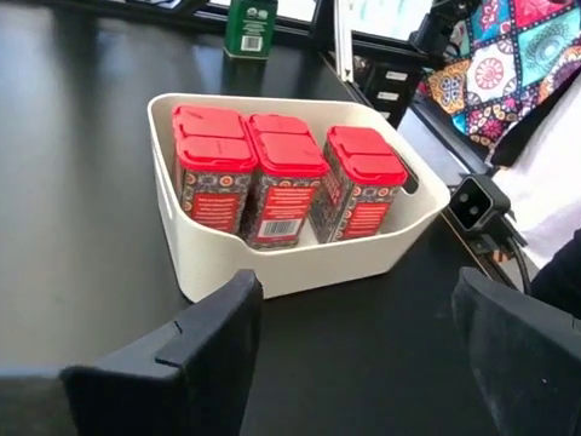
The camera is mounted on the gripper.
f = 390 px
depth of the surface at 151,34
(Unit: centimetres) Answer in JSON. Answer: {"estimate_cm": 55}
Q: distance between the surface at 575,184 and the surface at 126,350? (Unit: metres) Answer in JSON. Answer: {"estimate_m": 2.17}
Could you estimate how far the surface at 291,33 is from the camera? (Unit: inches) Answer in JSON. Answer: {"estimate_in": 26}
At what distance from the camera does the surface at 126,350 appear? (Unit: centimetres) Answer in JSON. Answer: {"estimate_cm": 7}
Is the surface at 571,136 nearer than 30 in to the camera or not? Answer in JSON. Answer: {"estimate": false}
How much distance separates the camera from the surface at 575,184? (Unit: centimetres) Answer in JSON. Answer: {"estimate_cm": 174}
